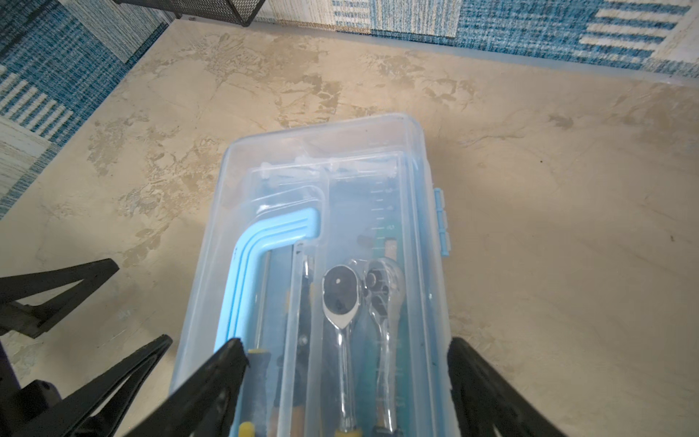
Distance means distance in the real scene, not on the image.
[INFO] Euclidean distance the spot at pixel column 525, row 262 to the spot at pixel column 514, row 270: 12mm
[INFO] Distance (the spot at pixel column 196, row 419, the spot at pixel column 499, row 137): 320mm
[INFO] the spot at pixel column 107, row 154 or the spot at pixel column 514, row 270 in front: The spot at pixel column 514, row 270
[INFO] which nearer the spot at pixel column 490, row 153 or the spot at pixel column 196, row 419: The spot at pixel column 196, row 419
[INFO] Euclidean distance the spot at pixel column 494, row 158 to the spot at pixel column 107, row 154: 587mm
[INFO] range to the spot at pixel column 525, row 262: 221mm
